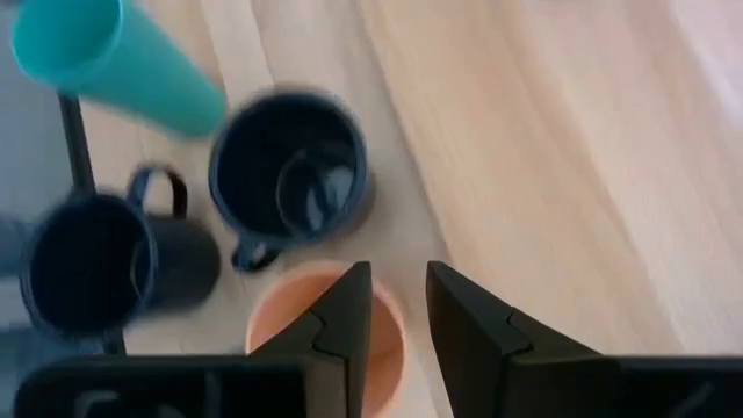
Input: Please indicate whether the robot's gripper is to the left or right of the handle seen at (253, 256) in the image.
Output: right
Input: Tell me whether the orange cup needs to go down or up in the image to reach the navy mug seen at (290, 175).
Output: up
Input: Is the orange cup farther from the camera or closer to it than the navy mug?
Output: closer
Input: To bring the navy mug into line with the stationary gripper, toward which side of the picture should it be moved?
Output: right
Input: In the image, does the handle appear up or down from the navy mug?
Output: down
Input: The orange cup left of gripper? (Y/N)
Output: Y
